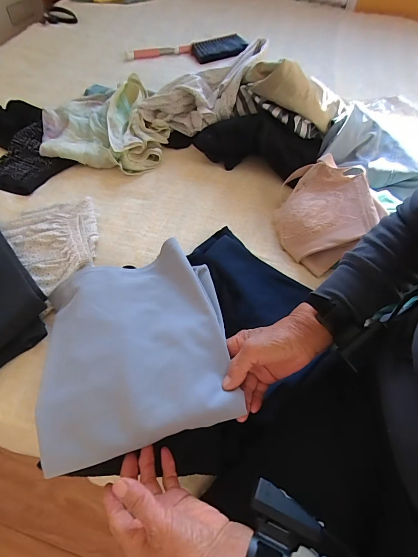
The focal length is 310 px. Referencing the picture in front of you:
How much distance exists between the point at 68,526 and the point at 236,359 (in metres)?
0.73

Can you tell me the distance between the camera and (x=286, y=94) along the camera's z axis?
2.064ft

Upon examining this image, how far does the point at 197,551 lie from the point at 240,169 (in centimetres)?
70.2

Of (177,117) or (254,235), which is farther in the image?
(177,117)

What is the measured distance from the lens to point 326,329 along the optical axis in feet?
1.25

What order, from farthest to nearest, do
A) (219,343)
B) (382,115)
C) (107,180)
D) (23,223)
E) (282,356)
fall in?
(382,115), (107,180), (23,223), (219,343), (282,356)

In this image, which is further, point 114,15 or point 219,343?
point 114,15

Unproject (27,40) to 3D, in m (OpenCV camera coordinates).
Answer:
(-0.519, -0.682, 0.881)

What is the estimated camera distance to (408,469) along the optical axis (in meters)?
0.35

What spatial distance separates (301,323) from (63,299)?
361 millimetres

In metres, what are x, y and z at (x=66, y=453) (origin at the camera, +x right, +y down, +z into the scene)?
(-0.166, 0.204, 0.358)

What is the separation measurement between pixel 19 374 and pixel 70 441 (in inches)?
6.59

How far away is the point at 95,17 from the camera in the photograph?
1.01 m

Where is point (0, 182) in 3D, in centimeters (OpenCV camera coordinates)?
(-44.7, -20.5, 65.8)

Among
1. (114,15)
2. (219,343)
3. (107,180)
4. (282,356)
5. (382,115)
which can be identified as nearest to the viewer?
(282,356)

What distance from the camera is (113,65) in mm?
950

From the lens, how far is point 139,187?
698 mm

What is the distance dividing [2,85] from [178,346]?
885 mm

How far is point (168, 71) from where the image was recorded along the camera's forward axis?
96.5cm

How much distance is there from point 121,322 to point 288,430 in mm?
284

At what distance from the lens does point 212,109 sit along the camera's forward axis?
0.72 m

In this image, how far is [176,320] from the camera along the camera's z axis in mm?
450

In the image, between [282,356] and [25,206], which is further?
[25,206]
